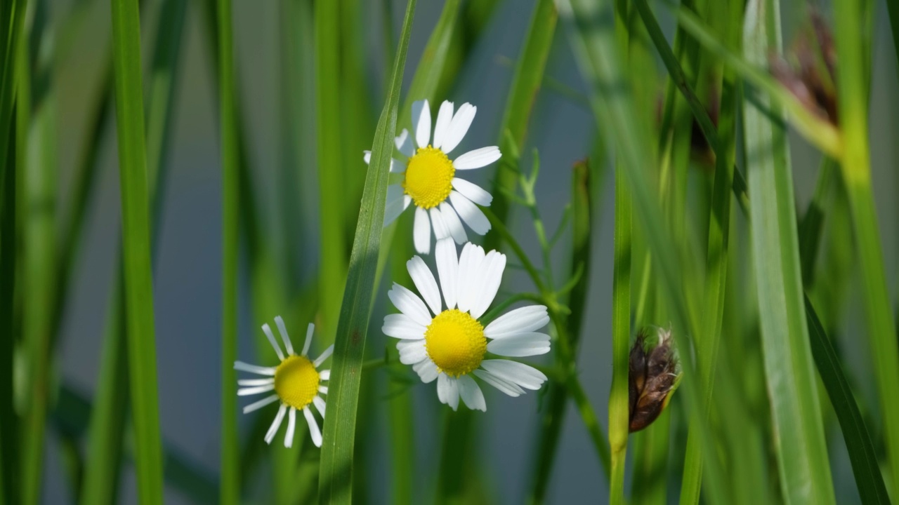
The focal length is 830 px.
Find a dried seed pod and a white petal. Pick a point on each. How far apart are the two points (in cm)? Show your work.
Dried seed pod: pixel (651, 377), depth ≈ 11.1 cm
White petal: pixel (448, 269), depth ≈ 11.4 cm
Difference across the image ≈ 3.1 cm
Depth difference = 11.4 - 11.1 = 0.3 cm
Straight-line distance = √(difference across the image² + depth difference²) = √(3.1² + 0.3²) = 3.1 cm
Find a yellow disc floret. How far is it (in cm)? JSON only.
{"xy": [455, 342], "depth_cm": 11.1}
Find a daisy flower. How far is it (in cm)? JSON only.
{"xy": [463, 330], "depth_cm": 11.2}
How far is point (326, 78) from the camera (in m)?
0.14
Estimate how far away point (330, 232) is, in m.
0.14
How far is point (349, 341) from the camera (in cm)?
10.0
